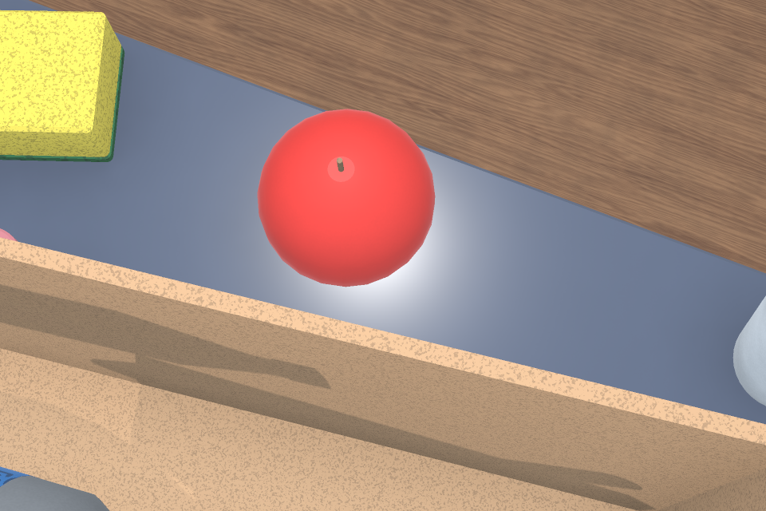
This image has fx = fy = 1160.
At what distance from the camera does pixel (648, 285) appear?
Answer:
55.2 centimeters
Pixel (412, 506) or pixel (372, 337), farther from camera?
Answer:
Pixel (412, 506)
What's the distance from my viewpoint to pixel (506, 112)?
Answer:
158.3 centimeters
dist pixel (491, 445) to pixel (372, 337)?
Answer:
13.8 centimeters
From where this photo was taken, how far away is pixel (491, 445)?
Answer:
44.5 centimeters
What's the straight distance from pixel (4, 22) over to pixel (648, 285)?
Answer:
33.4 centimeters
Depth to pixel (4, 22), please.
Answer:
55.8 centimeters
